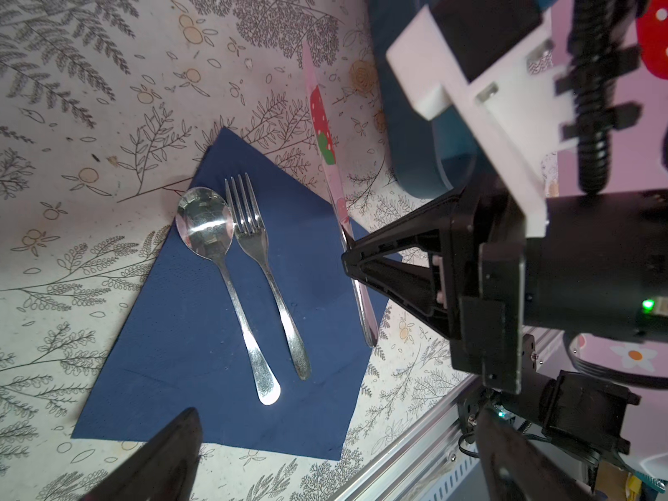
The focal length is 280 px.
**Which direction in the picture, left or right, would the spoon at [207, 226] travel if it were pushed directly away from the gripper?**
left

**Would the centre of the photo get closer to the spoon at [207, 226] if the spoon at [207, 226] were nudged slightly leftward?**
no

